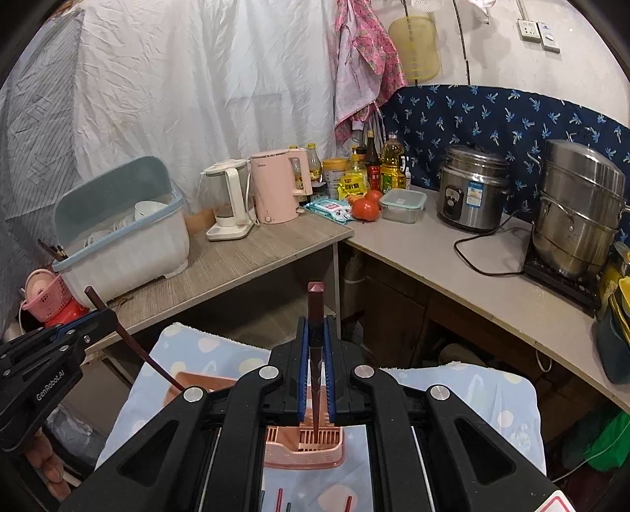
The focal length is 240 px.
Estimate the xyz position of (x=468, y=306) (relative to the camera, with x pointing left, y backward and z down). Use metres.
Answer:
(-0.322, -0.442, 0.088)

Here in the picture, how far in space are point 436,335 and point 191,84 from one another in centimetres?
121.6

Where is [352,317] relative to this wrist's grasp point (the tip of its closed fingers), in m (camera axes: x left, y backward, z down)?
(-0.160, -0.931, 0.196)

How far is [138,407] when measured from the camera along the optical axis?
29.8 centimetres

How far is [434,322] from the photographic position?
743mm

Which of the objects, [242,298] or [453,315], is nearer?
[453,315]

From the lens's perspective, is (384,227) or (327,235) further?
(384,227)

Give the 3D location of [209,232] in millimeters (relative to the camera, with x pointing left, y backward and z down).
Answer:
(337, -715, -101)

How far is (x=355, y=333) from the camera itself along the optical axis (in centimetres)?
118.2

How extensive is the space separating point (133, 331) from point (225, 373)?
252 millimetres

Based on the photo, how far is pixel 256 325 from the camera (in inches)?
34.43

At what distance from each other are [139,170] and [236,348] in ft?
1.785

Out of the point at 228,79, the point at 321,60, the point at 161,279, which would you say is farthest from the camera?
the point at 321,60

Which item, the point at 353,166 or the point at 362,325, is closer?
the point at 353,166

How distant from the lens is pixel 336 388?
0.225ft

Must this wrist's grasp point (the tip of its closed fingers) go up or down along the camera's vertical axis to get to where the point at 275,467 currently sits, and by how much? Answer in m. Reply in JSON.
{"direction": "down", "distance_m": 0.237}

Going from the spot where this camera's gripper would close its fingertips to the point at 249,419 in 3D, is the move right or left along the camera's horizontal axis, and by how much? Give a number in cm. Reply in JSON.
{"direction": "left", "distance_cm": 1.8}

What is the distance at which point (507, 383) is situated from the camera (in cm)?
27.1

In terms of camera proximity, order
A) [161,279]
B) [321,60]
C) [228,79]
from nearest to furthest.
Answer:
[161,279]
[228,79]
[321,60]

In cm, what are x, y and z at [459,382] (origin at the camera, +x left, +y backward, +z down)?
(-22.3, -30.1, 18.3)

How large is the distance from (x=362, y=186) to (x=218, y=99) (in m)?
0.614

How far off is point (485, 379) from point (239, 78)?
108.0cm

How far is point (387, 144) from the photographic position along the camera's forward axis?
0.838 meters

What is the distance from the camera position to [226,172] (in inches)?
24.25

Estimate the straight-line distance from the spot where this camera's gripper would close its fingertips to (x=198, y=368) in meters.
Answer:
0.369

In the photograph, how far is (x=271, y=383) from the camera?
2.71 inches

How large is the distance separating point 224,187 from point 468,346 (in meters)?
1.069
